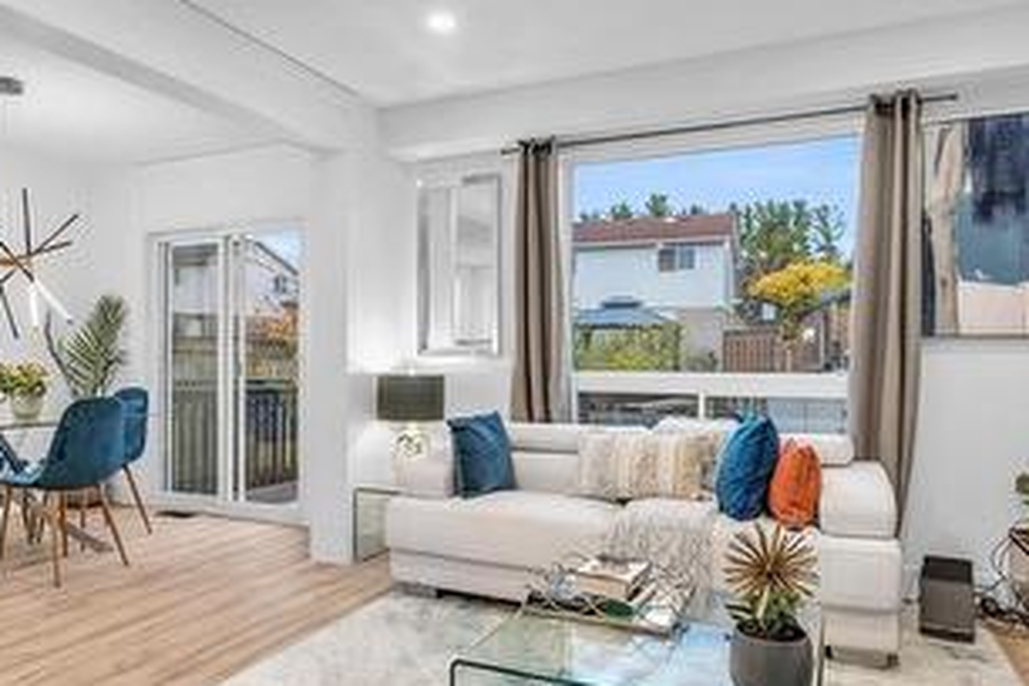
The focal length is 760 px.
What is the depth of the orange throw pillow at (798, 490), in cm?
319.7
